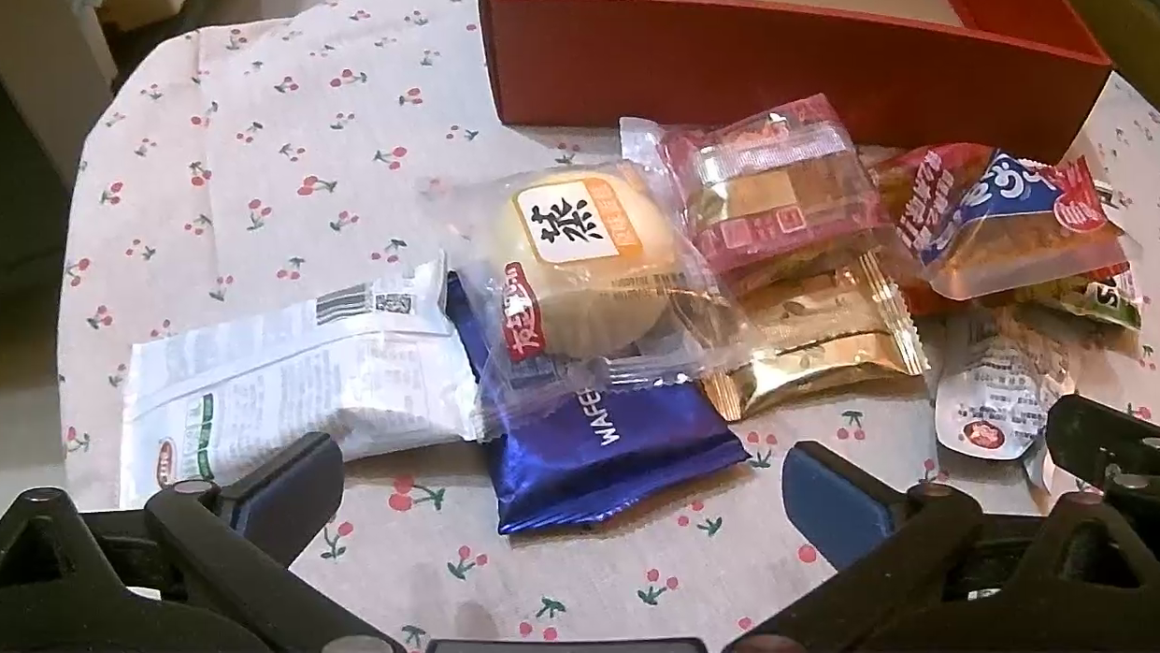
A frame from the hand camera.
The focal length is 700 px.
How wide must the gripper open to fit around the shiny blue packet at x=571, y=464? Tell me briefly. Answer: 3.9 centimetres, roughly.
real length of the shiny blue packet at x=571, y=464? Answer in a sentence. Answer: I'd say 7.2 centimetres.
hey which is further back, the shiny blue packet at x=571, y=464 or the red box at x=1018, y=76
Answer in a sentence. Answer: It's the red box.
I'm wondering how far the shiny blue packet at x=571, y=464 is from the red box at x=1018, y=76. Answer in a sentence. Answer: The distance is about 25.0 centimetres.
